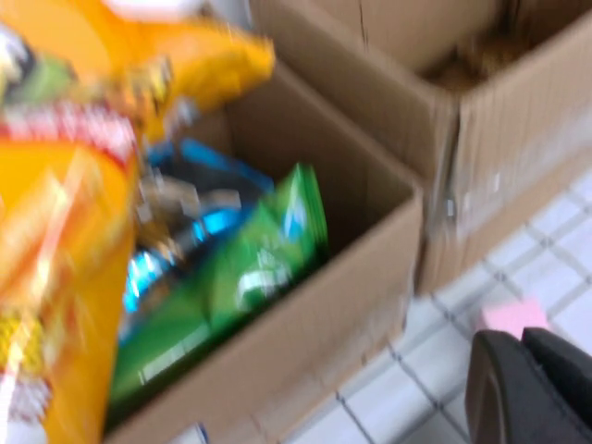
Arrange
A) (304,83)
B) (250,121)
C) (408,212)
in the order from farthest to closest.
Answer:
(250,121), (304,83), (408,212)

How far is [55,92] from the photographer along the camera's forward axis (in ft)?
0.697

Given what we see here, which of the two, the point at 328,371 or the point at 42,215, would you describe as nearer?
the point at 42,215

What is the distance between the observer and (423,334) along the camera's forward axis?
1.308ft

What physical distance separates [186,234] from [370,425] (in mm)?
181

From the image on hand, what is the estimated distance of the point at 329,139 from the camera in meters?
0.320

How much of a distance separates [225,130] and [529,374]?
0.374 m

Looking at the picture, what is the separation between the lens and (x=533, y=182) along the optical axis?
1.170 ft

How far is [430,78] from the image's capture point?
52.4 centimetres

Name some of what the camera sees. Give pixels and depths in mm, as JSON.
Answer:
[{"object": "green bag", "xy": [249, 269], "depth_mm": 270}]

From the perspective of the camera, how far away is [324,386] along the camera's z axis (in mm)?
351

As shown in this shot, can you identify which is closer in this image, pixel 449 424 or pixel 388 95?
pixel 388 95

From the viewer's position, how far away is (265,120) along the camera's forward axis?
14.99 inches

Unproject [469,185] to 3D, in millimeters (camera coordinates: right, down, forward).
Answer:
(93, -23, 294)

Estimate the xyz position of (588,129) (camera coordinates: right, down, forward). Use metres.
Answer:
(0.190, -0.064, 0.361)

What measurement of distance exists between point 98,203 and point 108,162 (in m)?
0.016

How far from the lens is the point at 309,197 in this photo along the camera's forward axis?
0.290 meters

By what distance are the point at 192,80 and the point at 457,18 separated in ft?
1.071
